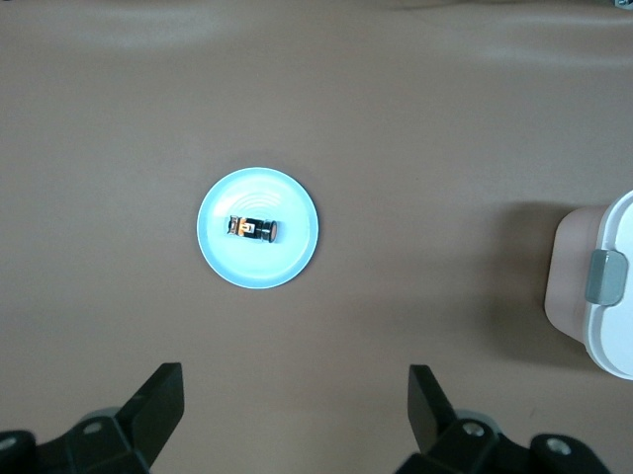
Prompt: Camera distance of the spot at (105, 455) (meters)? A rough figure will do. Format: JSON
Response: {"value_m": 0.09}

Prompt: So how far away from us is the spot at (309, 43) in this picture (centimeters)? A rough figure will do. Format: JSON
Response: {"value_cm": 59}

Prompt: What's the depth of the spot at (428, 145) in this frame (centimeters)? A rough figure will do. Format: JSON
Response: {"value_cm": 59}

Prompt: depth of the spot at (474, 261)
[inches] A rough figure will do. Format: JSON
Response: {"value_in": 24}

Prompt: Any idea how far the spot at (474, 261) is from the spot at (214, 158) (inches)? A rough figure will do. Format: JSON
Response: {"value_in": 17}

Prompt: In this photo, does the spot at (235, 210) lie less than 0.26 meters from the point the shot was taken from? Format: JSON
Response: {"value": false}

